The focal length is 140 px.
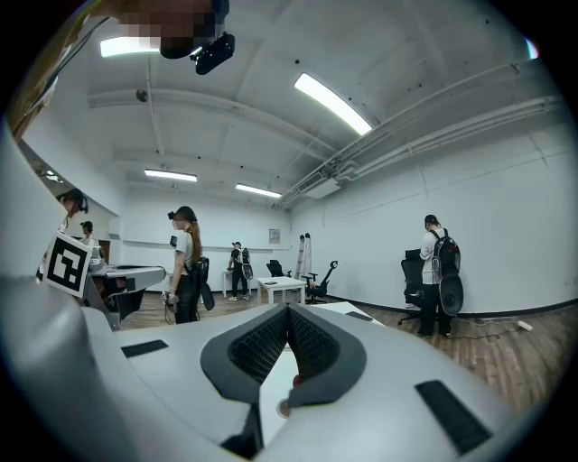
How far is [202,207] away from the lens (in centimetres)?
389.1

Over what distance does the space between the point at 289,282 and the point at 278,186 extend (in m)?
3.182

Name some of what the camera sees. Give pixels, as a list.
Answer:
- table (278, 374)

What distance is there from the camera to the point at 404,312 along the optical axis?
75.70 inches

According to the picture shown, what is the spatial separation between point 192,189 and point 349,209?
4.557 m

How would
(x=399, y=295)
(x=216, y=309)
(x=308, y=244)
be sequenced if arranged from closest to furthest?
(x=399, y=295), (x=216, y=309), (x=308, y=244)

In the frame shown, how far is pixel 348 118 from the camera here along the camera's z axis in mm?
1403

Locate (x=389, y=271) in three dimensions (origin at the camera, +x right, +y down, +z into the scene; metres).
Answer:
(2.008, 0.733, 2.328)

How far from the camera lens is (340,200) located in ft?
11.762

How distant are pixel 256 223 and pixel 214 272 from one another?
86.43 inches

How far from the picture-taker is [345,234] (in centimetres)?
335.3

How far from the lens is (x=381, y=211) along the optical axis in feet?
8.503

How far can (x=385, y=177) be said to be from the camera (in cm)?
252.3

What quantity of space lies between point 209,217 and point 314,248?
3475mm

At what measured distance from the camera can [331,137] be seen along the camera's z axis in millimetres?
2534

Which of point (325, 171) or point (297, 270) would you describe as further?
point (297, 270)

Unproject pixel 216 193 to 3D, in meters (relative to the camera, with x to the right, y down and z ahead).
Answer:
(-2.288, -1.290, 3.897)

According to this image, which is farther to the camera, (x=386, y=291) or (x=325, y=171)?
(x=325, y=171)
